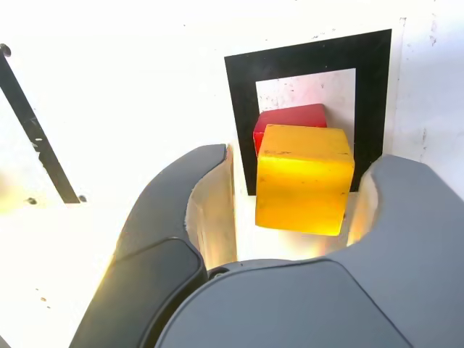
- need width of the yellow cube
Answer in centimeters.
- 3.9 cm
